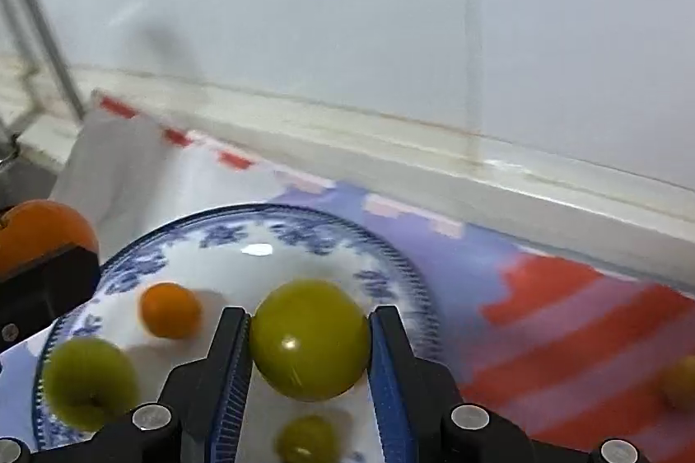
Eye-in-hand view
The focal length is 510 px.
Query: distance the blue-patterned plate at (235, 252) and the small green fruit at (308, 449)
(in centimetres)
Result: That's roughly 14.2 centimetres.
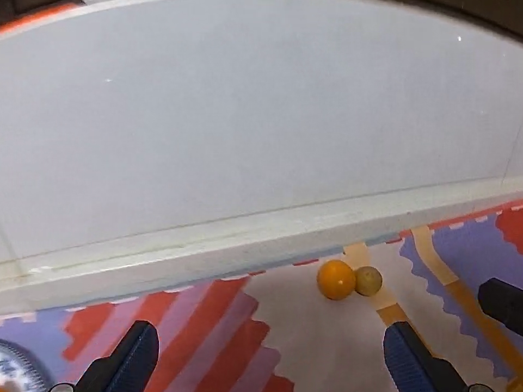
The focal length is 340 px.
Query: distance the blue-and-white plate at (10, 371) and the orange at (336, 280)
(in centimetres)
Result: That's roughly 30.0 centimetres.
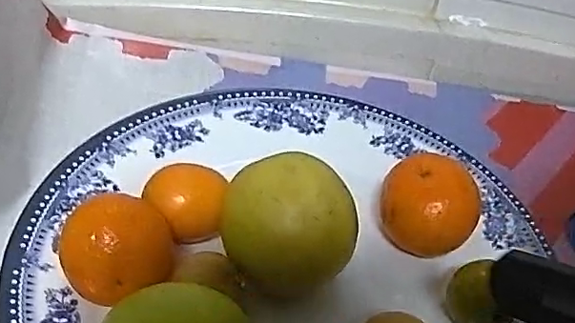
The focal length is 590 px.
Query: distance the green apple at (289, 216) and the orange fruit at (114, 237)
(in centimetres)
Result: That's roughly 5.8 centimetres.
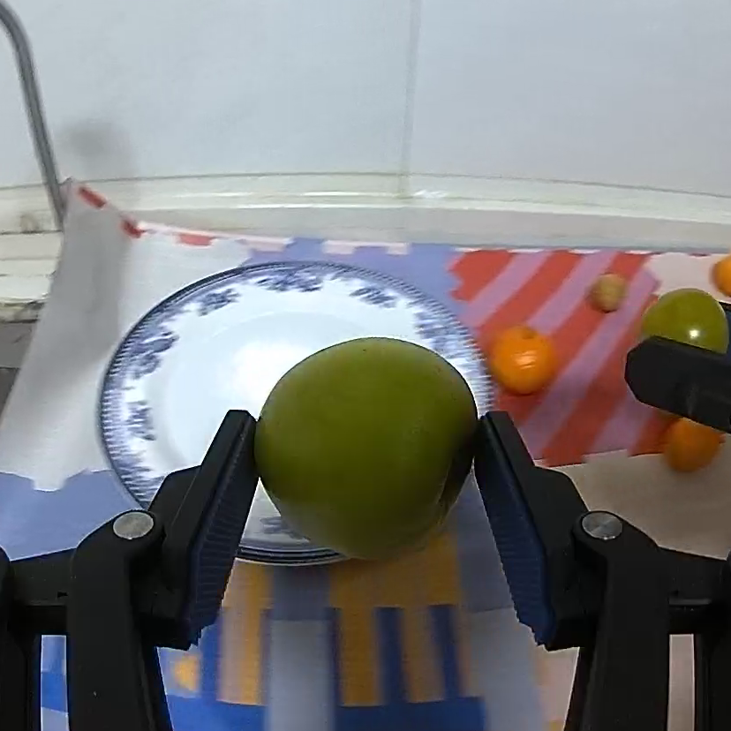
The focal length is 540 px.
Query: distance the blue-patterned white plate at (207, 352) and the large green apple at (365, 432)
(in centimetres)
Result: That's roughly 24.2 centimetres.
